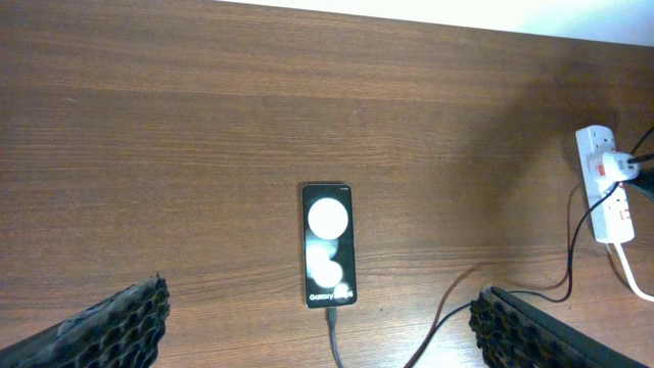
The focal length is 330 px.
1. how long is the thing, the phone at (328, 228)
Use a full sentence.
The span of the phone at (328, 228) along its longest direction is 6.5 in.
